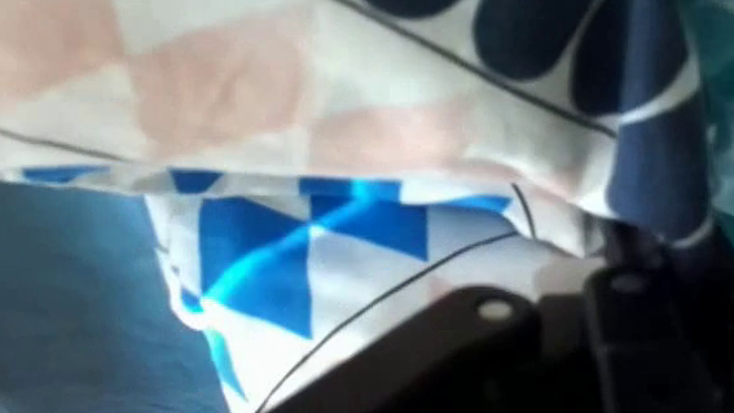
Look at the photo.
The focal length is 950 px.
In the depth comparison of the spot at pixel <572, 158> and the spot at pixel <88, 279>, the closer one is the spot at pixel <572, 158>.
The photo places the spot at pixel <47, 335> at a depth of 0.59 metres.
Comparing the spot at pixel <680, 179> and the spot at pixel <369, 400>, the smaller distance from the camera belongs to the spot at pixel <369, 400>.
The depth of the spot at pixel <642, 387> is 0.10 metres.
